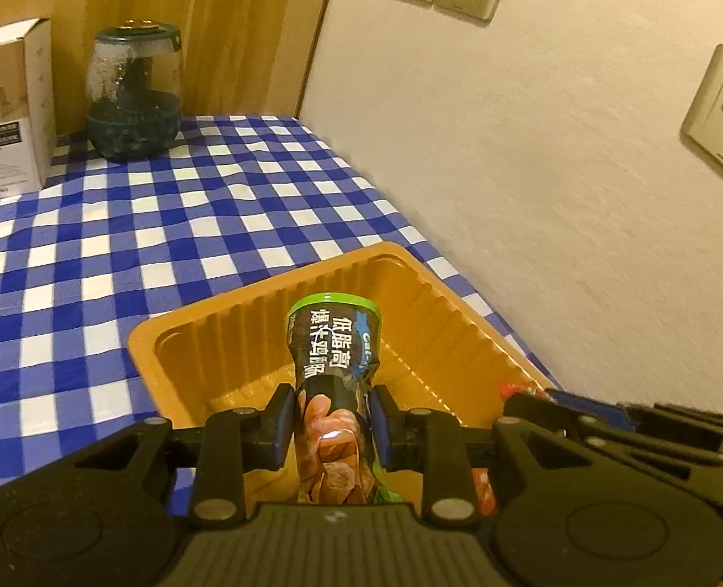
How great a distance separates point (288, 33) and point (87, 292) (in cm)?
46.9

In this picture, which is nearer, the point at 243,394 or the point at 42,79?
the point at 243,394

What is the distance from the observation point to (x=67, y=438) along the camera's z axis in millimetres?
187

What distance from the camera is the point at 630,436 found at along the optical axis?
10.9cm

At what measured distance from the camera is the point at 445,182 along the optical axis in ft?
1.376

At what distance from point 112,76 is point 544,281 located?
48.1 cm

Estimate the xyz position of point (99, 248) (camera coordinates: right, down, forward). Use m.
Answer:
(-0.230, -0.040, 0.303)

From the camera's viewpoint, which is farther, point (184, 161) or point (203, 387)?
point (184, 161)

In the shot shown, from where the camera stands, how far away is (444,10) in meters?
0.353

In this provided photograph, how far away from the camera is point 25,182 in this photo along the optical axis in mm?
312

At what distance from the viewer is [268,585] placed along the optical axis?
0.141ft

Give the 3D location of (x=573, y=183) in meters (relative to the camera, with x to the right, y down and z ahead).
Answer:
(0.181, -0.093, 0.301)

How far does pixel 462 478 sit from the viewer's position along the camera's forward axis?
70mm

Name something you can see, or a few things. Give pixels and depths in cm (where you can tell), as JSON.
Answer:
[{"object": "orange tray", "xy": [258, 299], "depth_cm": 23.4}, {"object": "blue-and-white checked cloth", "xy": [74, 255], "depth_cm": 28.8}, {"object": "dark glass jar", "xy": [137, 98]}]

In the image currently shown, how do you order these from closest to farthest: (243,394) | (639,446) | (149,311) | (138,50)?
(639,446), (243,394), (149,311), (138,50)

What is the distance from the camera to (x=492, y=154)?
36.3 cm

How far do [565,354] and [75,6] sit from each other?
2.191ft

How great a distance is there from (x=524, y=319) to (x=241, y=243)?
0.912 ft
